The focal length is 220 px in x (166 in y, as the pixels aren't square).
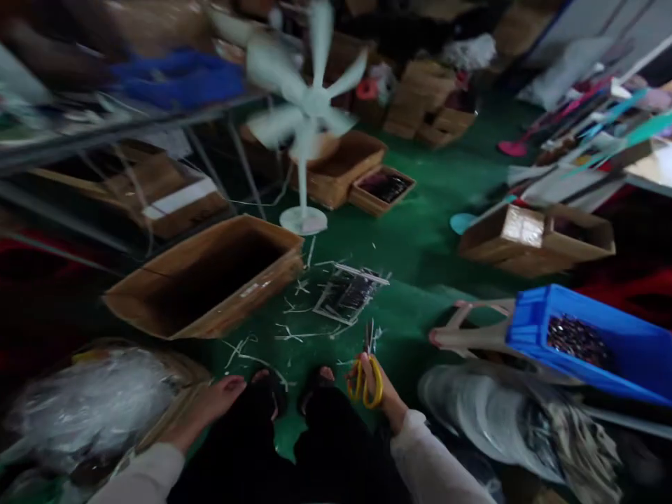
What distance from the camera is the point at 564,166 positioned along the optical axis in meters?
1.095

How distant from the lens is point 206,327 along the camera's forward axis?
0.803 meters

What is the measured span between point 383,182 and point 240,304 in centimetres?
124.2

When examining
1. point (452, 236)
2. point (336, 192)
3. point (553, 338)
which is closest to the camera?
point (553, 338)

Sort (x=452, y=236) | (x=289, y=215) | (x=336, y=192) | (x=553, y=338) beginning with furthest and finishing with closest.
(x=452, y=236) → (x=289, y=215) → (x=336, y=192) → (x=553, y=338)

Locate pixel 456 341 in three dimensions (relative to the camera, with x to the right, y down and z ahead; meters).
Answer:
(0.610, 0.600, 1.092)

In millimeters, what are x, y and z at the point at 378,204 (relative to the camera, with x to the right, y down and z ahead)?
(292, -435, 1509)

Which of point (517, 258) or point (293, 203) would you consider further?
point (293, 203)

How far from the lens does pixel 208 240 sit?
924 millimetres

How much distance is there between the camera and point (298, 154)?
0.945 meters

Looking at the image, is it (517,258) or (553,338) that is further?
(517,258)

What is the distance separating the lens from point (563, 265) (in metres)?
1.431

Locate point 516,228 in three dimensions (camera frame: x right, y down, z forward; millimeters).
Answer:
(978, -167, 1180)

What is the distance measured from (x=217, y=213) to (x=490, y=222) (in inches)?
64.53

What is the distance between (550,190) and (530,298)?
1031mm

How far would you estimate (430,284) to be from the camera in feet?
4.782

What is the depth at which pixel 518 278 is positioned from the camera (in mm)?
1529

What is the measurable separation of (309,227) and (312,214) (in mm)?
128

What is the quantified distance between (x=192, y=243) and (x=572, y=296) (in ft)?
4.777

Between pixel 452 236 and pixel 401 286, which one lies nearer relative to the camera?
pixel 401 286

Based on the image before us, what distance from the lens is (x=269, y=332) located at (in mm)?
1118

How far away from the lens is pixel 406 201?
178.6 centimetres

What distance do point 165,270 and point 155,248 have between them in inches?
18.05
